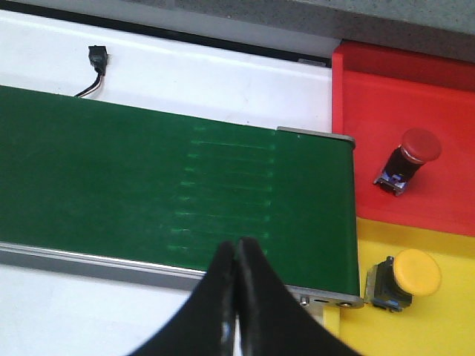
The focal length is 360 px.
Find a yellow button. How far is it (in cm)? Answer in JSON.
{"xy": [418, 276], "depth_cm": 28.9}
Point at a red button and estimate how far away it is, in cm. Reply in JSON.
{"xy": [421, 144], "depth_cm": 35.8}
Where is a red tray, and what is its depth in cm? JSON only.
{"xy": [390, 90], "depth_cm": 49.5}
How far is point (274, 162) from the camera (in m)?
0.339
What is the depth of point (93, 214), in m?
0.298
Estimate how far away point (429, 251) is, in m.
0.380
